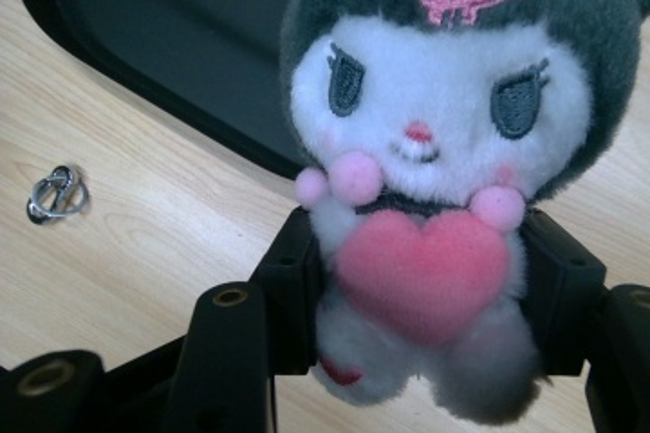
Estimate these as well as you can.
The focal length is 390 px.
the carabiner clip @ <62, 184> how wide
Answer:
It measures about 2.8 cm.
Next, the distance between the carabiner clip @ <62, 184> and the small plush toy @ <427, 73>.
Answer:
My estimate is 30.9 cm.
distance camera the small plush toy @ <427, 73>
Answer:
6.7 cm.
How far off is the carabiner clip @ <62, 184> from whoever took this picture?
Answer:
Close to 27.2 cm.
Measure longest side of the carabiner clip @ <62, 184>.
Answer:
My estimate is 4.3 cm.
